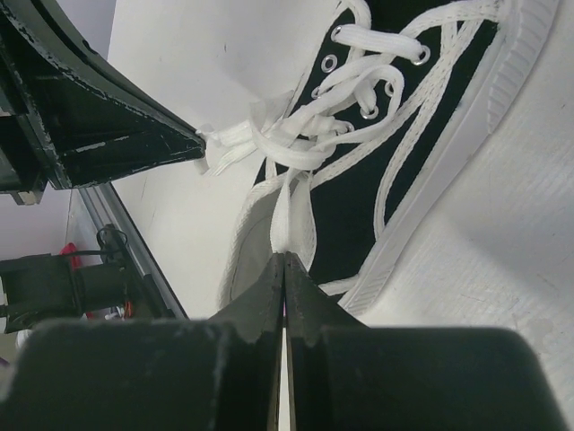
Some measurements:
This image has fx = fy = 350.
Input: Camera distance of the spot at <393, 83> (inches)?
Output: The range from the camera to the spot at <393, 83> is 6.1 inches.
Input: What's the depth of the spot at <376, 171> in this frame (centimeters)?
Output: The depth of the spot at <376, 171> is 15.7 centimeters.
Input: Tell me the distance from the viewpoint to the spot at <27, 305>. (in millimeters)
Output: Looking through the camera, the spot at <27, 305> is about 385 millimeters away.
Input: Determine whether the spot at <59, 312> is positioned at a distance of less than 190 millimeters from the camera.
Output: No
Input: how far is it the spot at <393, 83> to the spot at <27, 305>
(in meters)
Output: distance from the spot at <393, 83> to the spot at <27, 305> is roughly 0.437 meters
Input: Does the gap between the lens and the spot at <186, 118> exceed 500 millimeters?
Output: No
